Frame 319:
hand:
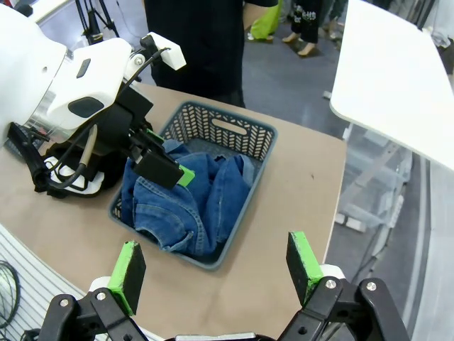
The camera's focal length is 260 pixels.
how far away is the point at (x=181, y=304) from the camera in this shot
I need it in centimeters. 46.4
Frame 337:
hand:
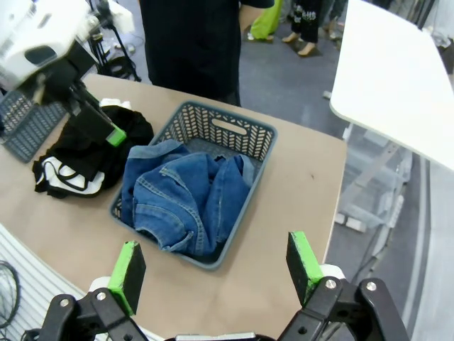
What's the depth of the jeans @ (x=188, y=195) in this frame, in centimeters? 42.4
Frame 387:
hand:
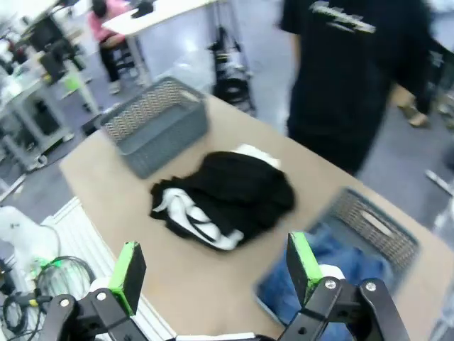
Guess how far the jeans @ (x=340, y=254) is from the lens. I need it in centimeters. 42.6
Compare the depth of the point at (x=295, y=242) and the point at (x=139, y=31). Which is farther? point at (x=139, y=31)
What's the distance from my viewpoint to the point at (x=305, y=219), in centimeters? 60.9
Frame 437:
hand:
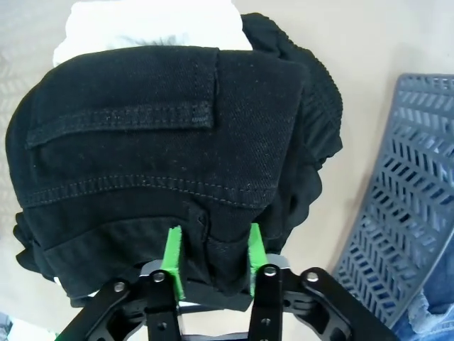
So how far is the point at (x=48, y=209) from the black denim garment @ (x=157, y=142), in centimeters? 8.7
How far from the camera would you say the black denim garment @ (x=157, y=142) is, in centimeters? 11.3
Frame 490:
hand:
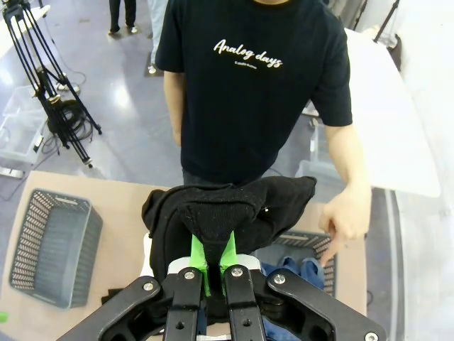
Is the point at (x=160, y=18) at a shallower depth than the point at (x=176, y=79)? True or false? false
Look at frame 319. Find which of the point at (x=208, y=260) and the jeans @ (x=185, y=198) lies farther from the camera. point at (x=208, y=260)
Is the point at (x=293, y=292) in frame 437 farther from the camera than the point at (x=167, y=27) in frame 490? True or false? false
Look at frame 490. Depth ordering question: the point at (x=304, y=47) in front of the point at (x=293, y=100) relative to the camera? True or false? true
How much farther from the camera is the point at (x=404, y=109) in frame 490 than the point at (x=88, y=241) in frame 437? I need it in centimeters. 99.7
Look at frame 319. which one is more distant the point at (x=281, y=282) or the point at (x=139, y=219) point at (x=281, y=282)
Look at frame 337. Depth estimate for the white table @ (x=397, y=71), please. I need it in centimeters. 84.5
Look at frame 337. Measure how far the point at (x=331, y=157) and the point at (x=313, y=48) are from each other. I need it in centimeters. 213.2
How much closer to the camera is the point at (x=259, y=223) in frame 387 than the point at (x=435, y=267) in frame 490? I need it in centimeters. 67.2
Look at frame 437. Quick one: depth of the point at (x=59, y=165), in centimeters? 12.4
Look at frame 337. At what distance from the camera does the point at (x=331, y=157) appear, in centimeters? 62.1
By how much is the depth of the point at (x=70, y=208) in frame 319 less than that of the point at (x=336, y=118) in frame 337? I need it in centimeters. 127.4
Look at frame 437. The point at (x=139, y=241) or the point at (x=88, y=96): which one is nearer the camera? point at (x=88, y=96)
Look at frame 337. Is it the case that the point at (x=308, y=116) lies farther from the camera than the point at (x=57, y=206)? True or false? true
